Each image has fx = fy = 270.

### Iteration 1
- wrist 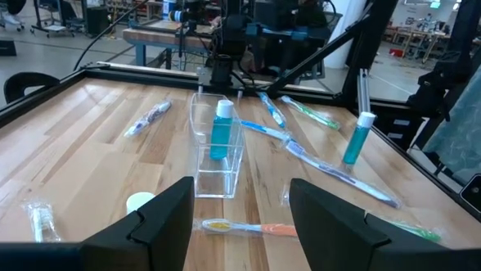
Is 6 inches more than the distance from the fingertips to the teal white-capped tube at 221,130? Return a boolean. False

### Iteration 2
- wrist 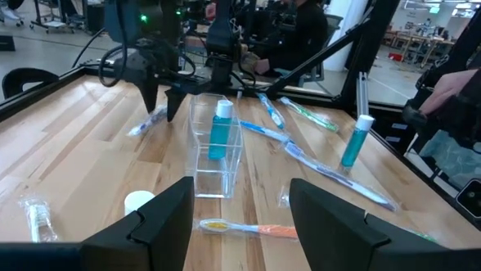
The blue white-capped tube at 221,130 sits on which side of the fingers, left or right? Left.

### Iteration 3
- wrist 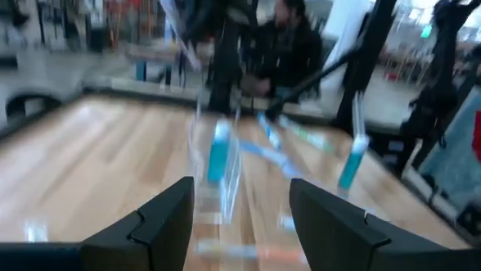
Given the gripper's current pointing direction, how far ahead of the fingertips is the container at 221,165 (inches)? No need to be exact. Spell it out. Eleven inches.
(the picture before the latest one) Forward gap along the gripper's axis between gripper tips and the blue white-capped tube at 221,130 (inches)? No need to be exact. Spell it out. Eleven inches.
